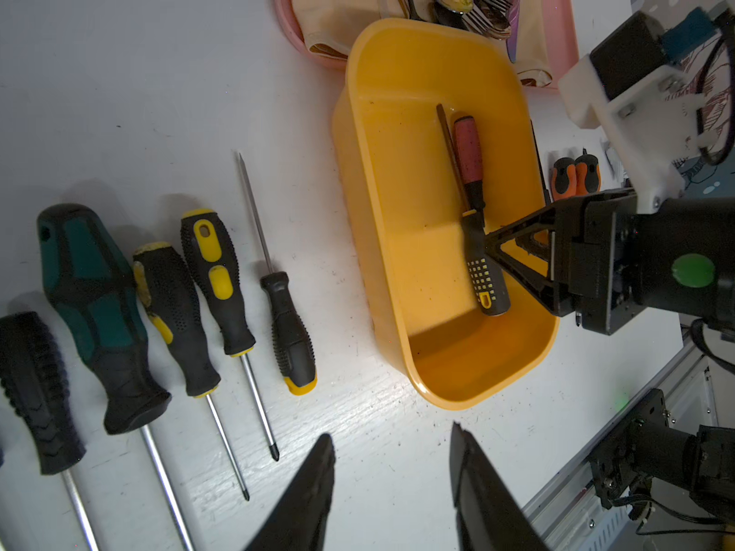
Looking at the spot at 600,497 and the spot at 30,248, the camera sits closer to the spot at 30,248.
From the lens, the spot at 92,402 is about 17.7 cm away.
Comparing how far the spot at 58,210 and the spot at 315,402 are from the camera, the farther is the spot at 315,402.
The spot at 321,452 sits 8.4 cm from the camera.
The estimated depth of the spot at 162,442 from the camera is 19.0 cm.
